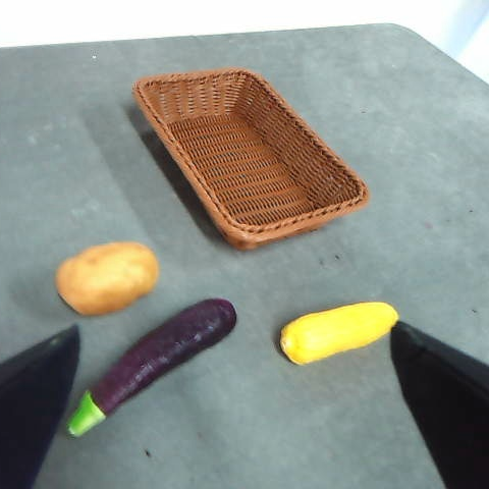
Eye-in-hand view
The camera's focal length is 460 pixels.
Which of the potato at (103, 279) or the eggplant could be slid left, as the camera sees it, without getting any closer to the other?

The potato

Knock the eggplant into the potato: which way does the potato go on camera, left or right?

Left

